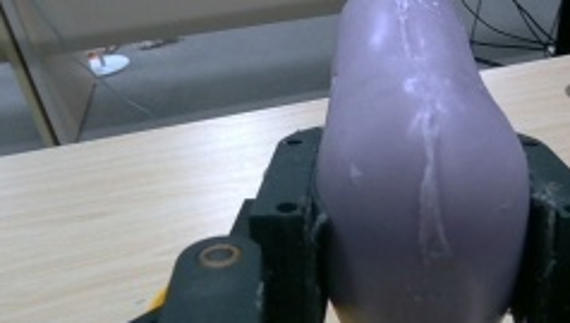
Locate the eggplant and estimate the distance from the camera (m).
[422, 194], 0.06m
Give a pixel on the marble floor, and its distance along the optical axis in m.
Not in view
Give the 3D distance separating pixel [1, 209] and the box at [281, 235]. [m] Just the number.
Box not found
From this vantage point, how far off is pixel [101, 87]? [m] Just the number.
2.29
